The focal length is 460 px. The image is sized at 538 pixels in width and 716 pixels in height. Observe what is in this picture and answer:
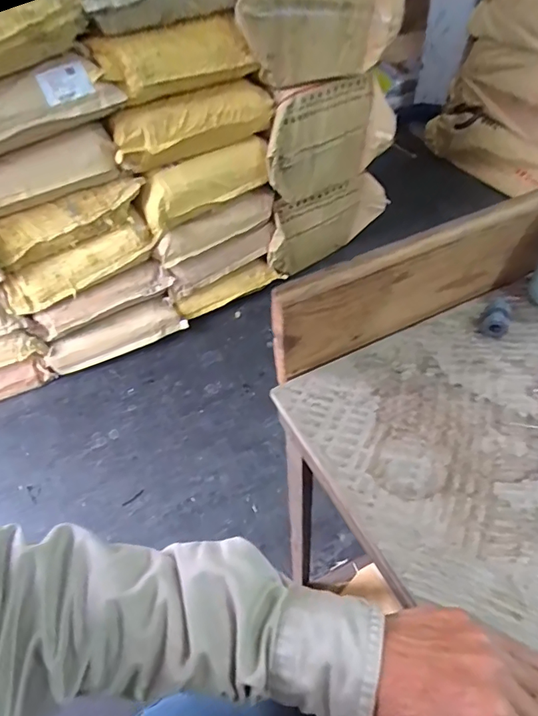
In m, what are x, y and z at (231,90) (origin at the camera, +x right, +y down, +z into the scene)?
(-0.095, -0.683, 1.185)

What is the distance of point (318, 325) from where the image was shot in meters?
0.389

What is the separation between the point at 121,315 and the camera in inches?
53.34

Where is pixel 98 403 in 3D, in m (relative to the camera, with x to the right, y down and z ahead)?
(-0.495, 0.132, 1.343)

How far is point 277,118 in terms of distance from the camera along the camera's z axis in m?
1.218

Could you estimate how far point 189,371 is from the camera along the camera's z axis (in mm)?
1421

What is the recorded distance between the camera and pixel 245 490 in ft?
3.800

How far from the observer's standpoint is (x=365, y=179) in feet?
4.996

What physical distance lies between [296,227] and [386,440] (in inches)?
50.04

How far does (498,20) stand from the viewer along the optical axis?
5.467 feet

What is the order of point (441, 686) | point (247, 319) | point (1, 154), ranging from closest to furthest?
point (441, 686) < point (1, 154) < point (247, 319)

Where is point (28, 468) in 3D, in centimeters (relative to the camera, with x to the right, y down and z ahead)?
(-65.4, 30.1, 125.3)

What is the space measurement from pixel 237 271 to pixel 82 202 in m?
0.506

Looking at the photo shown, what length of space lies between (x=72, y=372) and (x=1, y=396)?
0.664 ft

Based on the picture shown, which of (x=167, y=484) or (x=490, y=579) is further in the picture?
(x=167, y=484)

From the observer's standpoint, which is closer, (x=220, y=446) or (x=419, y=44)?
(x=220, y=446)

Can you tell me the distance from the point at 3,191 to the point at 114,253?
0.290m

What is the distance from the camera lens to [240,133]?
1.232m

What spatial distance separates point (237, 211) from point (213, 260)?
0.532 ft

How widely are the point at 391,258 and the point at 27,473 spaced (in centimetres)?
121.4

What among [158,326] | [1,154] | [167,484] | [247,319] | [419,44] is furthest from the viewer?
[419,44]

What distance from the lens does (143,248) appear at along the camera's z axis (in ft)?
4.148

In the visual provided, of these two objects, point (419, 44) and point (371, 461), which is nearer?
point (371, 461)
